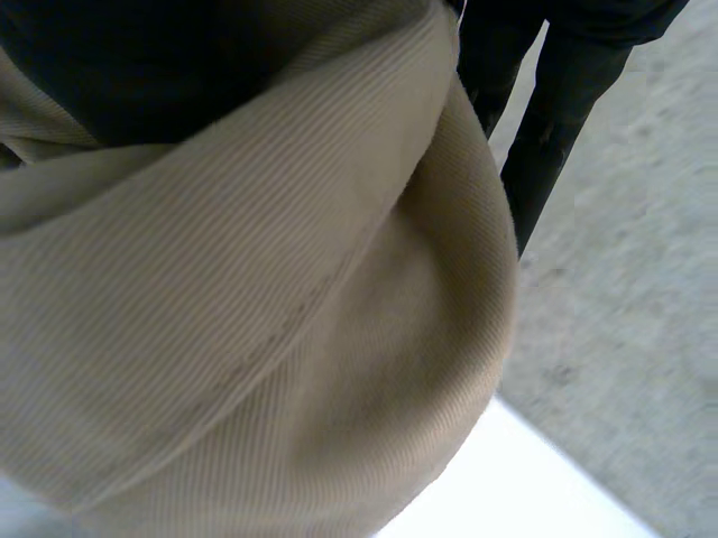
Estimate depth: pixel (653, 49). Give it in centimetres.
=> Approximately 52.1 centimetres
